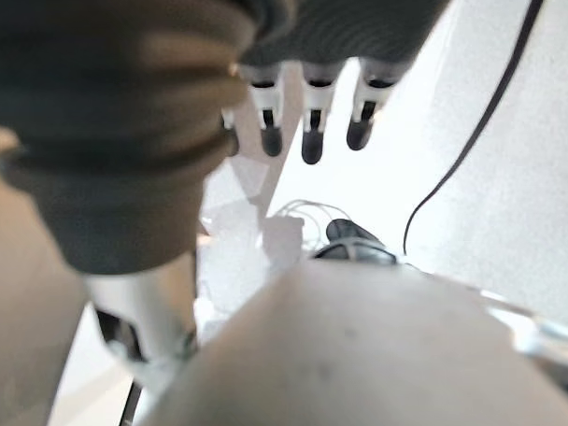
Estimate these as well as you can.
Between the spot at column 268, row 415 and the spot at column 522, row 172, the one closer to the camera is the spot at column 268, row 415.
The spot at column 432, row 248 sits 62.1cm from the camera.
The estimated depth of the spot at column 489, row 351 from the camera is 6.9cm.
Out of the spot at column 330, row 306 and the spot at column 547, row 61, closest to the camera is the spot at column 330, row 306.
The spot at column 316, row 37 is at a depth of 7.9cm.
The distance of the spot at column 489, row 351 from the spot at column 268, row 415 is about 5.3cm.
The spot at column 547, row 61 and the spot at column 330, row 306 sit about 83.8cm from each other.
